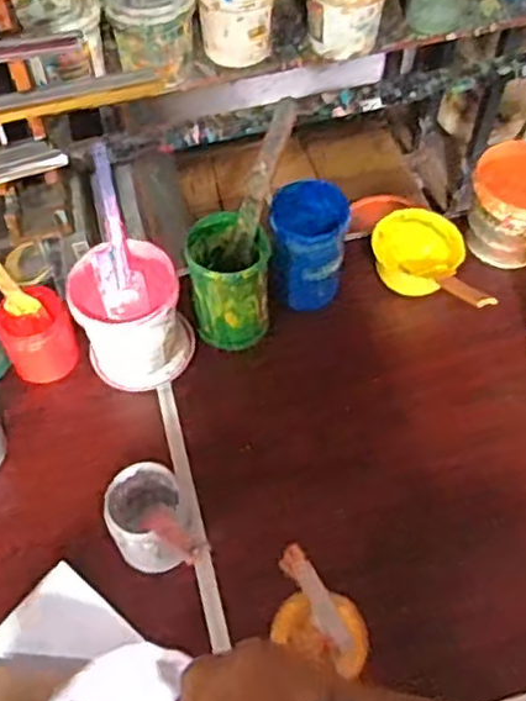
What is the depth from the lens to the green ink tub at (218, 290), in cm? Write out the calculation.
Edge pixels: (227, 211), (227, 352)
Actual size across the view: about 17.3 cm
Size in pixels = 352 - 211 = 141 px
Focal length: about 780 px
Depth = focal length * actual size / size in pixels = 780 * 17.3 / 141 = 95.7 cm
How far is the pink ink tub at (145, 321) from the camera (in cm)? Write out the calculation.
Edge pixels: (103, 242), (160, 385)
Actual size across the view: about 18.8 cm
Size in pixels = sqrt((160 - 103)^2 + (385 - 242)^2) = 154 px
Depth = focal length * actual size / size in pixels = 780 * 18.8 / 154 = 95.2 cm
